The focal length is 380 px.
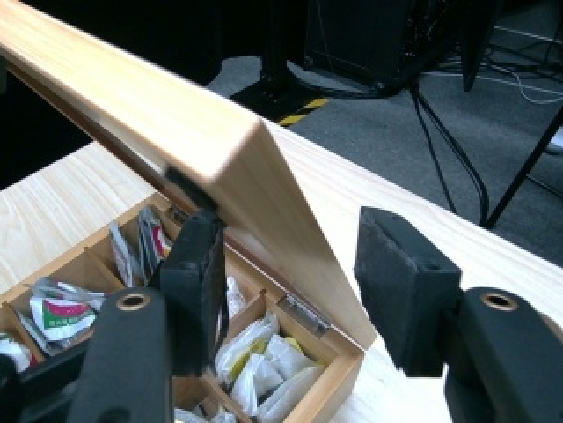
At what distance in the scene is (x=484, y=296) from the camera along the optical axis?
7.0 centimetres

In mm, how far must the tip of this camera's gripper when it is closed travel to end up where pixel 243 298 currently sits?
196

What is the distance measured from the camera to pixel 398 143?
1.506m

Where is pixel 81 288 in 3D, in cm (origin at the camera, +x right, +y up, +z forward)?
(-17.1, -6.6, 31.7)

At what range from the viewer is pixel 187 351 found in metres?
0.073

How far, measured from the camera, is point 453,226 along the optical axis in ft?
1.363

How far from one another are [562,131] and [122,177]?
160.1 cm

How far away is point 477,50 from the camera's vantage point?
144.6cm

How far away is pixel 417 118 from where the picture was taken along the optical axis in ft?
5.276

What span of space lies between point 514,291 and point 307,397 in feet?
0.791

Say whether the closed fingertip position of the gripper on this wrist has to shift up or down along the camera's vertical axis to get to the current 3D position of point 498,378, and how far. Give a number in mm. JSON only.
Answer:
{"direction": "down", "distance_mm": 17}

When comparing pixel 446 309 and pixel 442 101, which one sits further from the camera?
pixel 442 101

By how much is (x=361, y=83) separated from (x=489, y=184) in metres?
0.715

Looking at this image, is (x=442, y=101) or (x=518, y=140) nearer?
(x=518, y=140)

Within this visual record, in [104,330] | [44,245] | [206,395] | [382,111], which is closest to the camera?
[104,330]

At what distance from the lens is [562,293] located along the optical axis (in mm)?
359

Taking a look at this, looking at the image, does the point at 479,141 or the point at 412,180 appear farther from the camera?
the point at 479,141

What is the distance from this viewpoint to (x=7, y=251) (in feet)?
1.317

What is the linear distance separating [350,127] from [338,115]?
0.098 metres

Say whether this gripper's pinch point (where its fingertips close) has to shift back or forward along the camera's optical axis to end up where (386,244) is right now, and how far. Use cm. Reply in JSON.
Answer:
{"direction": "back", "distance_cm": 2.9}

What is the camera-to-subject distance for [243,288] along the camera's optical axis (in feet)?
0.958

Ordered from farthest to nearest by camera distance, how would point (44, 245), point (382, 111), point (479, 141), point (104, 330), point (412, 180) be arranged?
point (382, 111)
point (479, 141)
point (412, 180)
point (44, 245)
point (104, 330)

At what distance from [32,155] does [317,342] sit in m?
0.924

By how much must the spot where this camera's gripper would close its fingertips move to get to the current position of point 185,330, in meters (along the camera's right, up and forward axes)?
(-0.020, -0.016, -0.041)

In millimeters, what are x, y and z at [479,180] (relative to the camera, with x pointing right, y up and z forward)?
(673, 106, 1344)

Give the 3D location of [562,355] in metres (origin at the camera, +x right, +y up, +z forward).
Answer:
(0.040, -0.021, 0.057)
